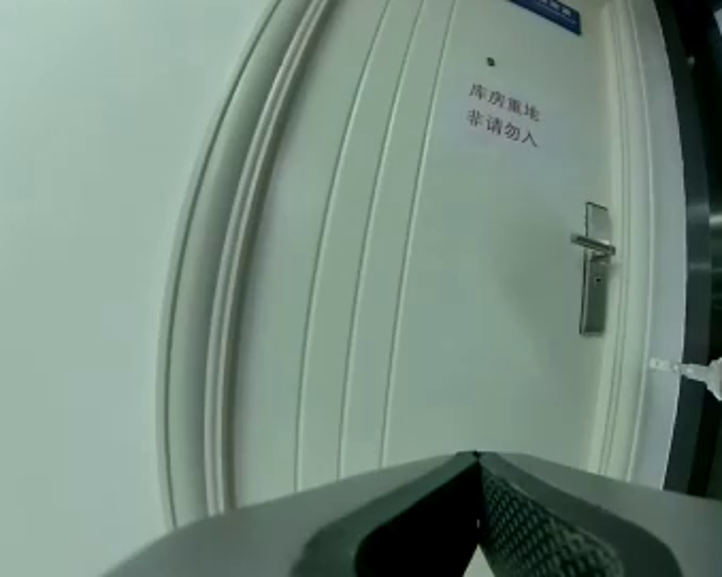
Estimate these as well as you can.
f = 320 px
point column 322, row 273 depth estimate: 23.2 in
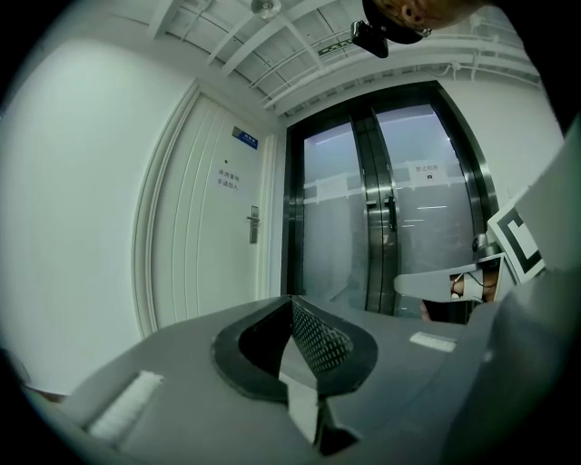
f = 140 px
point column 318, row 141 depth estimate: 56.2 in
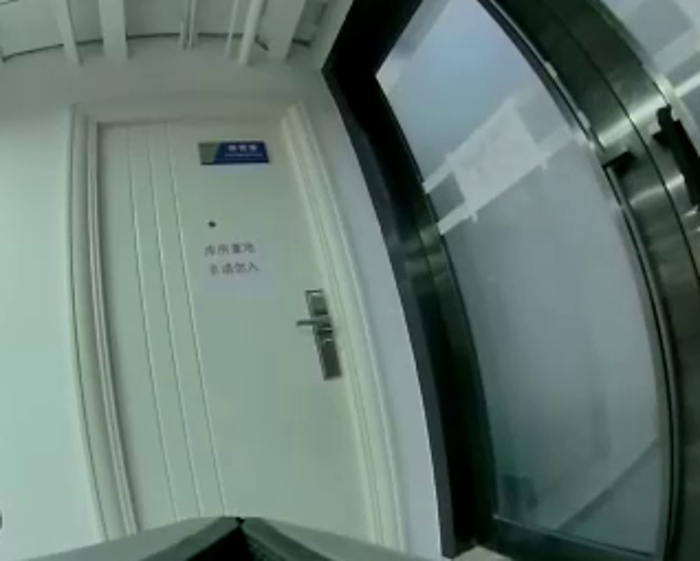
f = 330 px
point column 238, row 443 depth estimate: 35.5 in
